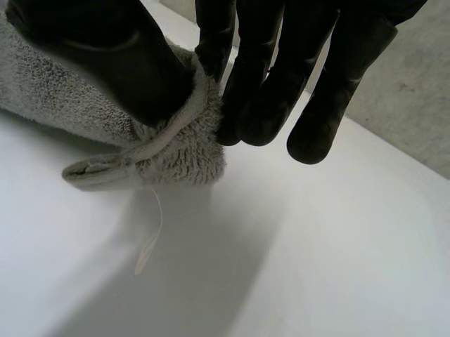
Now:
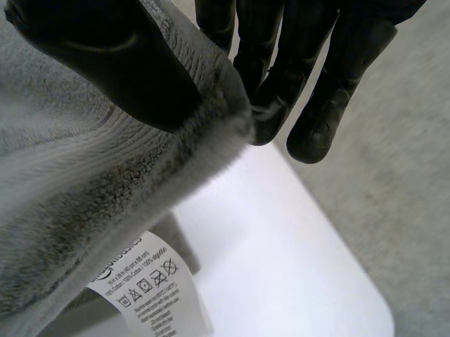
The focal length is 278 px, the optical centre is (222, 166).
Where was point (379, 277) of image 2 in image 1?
[441, 163]
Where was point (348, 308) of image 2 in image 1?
[428, 201]
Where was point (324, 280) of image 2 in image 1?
[394, 183]
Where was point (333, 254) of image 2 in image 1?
[389, 158]
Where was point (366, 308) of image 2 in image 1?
[443, 196]
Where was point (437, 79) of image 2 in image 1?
out of view
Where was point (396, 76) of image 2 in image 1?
out of view
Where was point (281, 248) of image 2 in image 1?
[342, 168]
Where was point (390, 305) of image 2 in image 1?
out of view
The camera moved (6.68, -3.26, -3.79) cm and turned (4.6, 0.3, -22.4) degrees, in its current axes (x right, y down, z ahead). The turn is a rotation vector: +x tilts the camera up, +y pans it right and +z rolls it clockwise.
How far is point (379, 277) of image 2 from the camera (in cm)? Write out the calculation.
Same point in image 1: (441, 163)
Lens distortion: small
Without the rotation = (441, 163) rotated by (-4.6, -0.3, 22.4) degrees = (422, 269)
Parallax in x = 422 - 379 = 43 px
Pixels from centre = 422 - 222 = 200 px
Depth = (focal length · move right - pixels from centre · move ahead) / parallax = (278 · 6.68 - 200 · (-3.79)) / 43 = (1857.04 - (-758)) / 43 = 2615.04 / 43 = 60.8 cm
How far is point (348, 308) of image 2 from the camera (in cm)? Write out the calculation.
Same point in image 1: (428, 201)
Lens distortion: small
Without the rotation = (428, 201) rotated by (-4.6, -0.3, 22.4) degrees = (397, 301)
Parallax in x = 397 - 348 = 49 px
Pixels from centre = 397 - 222 = 175 px
Depth = (focal length · move right - pixels from centre · move ahead) / parallax = (278 · 6.68 - 175 · (-3.79)) / 49 = (1857.04 - (-663.25)) / 49 = 2520.29 / 49 = 51.4 cm
